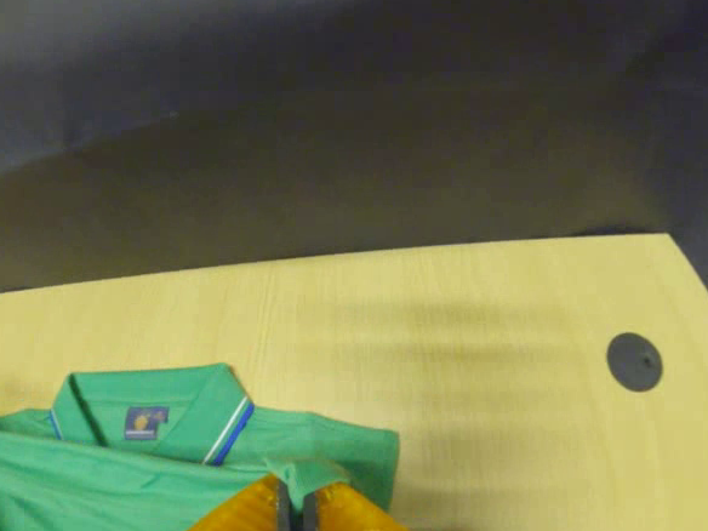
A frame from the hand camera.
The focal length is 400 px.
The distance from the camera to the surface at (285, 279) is 329 mm.
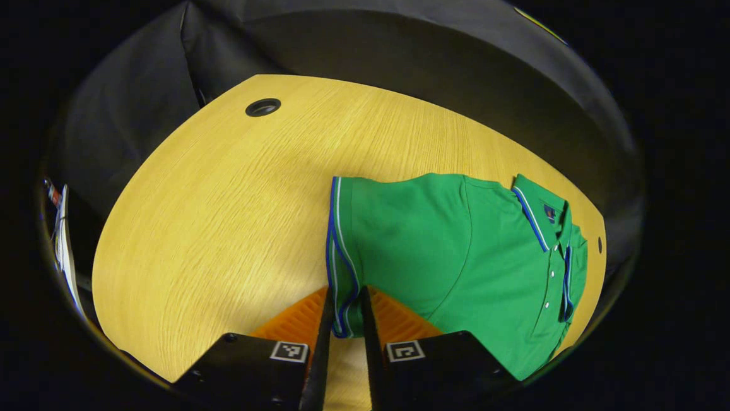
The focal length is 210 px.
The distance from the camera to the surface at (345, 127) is 221 mm.
